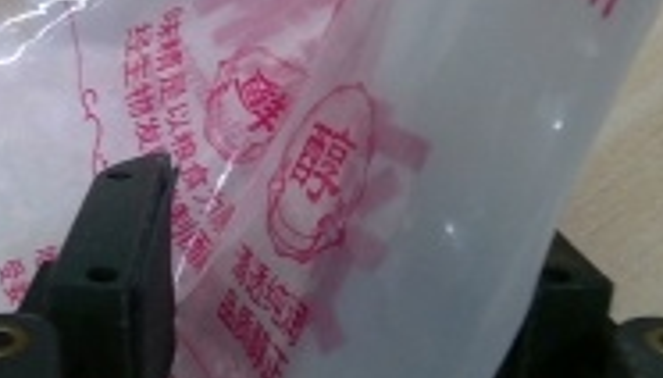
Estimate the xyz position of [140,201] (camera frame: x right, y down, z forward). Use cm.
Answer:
(-2.2, 0.1, 8.7)

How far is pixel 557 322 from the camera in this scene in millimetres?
78

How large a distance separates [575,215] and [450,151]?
5.4cm

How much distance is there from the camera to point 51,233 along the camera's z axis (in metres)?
0.102

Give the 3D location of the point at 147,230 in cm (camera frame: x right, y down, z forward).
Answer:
(-2.0, 0.5, 8.4)

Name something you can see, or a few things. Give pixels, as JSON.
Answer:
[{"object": "clear plastic pouch", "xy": [26, 155]}]

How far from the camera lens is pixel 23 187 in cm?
10.3

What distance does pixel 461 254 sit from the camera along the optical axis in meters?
0.072

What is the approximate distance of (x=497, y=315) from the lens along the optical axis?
7.0 centimetres

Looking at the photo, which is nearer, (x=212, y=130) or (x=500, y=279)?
(x=500, y=279)

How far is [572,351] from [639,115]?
0.061m

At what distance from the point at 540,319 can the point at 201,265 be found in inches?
1.72

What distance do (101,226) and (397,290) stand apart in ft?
0.107

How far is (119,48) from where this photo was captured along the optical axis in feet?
0.379

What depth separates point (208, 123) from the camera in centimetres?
11.0

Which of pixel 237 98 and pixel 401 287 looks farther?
pixel 237 98

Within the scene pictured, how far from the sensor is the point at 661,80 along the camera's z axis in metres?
0.131
